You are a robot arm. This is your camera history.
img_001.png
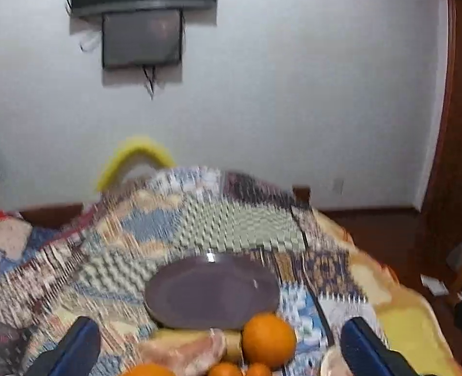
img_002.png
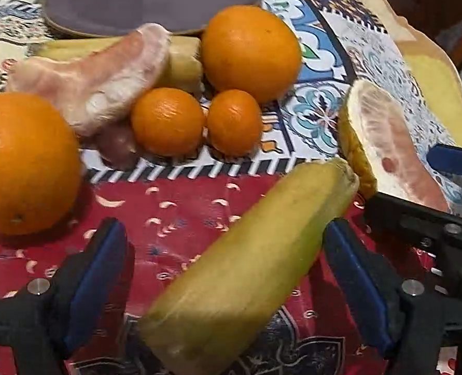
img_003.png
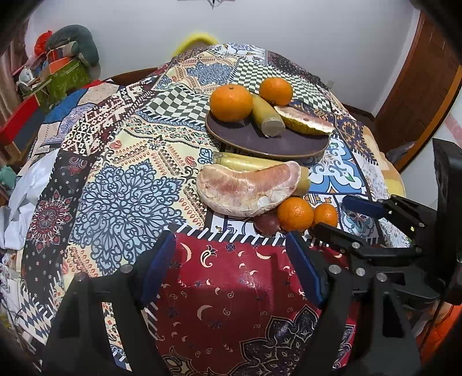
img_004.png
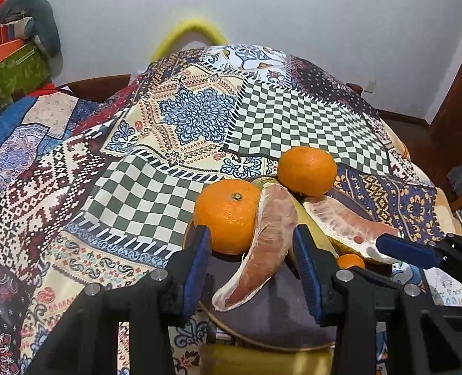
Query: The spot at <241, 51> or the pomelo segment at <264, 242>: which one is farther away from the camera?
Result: spot at <241, 51>
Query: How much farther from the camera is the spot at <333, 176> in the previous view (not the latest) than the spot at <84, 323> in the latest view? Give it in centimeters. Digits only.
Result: 16.4
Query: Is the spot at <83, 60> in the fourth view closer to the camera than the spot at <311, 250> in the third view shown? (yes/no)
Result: no
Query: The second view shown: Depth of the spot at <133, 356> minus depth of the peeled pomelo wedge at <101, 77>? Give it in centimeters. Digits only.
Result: -3.9
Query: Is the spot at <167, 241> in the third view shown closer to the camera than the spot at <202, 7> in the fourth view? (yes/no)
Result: yes
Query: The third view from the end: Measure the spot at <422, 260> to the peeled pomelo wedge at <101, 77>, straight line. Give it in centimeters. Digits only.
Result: 19.2
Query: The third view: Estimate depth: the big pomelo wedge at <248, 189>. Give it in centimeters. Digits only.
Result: 16.4
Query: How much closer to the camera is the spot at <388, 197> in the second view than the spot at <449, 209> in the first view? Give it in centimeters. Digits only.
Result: 159.7
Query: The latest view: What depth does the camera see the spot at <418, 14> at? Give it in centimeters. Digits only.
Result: 84.2
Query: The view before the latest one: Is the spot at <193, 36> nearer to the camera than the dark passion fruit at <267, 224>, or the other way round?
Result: dark passion fruit at <267, 224>
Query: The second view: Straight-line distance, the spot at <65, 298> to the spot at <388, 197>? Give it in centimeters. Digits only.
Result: 13.1
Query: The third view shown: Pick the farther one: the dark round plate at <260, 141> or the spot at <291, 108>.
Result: spot at <291, 108>
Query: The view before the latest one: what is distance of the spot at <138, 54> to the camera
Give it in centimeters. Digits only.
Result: 97.4
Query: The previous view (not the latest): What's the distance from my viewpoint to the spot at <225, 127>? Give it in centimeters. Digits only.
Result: 25.9
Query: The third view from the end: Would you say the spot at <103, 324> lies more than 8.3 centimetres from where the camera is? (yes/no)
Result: yes
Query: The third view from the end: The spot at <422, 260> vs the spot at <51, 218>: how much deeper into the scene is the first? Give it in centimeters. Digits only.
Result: 2.2
